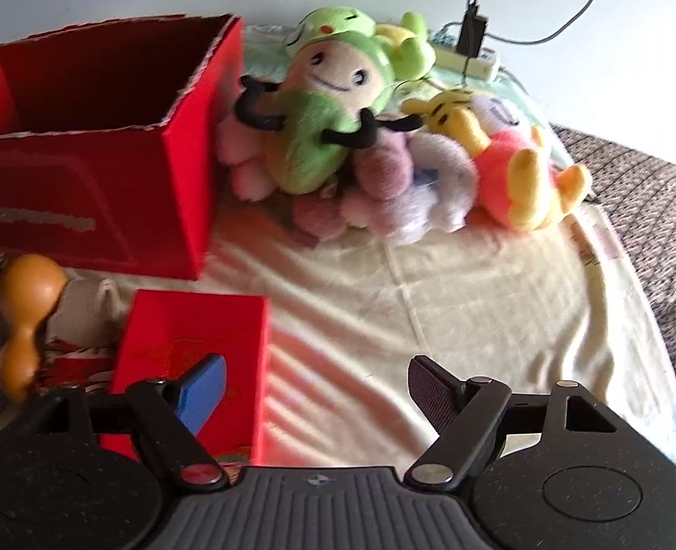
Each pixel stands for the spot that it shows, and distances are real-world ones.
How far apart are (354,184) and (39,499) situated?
26.8 centimetres

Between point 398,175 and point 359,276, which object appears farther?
point 359,276

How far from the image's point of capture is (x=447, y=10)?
562 mm

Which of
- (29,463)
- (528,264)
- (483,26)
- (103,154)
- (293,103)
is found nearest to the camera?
(29,463)

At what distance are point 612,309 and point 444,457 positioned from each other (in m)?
0.347

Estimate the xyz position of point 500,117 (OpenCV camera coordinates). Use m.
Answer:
(0.155, -0.147, 0.329)

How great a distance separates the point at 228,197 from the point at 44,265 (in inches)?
6.53

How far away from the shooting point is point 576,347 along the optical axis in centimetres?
28.4

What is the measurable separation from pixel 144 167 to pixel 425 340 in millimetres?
216

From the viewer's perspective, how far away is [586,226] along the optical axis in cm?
35.8

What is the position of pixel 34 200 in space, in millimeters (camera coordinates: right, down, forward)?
(-203, -49, 203)

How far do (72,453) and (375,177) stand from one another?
0.801ft

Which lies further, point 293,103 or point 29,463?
point 293,103

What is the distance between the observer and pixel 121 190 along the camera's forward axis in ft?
0.659

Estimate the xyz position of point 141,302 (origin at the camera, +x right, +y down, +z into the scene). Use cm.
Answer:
(-11.4, 1.7, 21.0)

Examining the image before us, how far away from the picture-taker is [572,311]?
30.7 centimetres

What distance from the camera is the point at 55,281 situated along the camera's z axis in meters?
0.212

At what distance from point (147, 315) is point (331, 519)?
0.192 metres

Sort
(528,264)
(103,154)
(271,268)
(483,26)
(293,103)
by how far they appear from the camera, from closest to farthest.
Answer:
1. (103,154)
2. (293,103)
3. (271,268)
4. (528,264)
5. (483,26)

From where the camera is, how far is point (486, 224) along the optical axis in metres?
0.353

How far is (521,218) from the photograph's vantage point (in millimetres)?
303

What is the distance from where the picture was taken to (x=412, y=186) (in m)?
0.275

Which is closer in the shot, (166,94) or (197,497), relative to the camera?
(197,497)
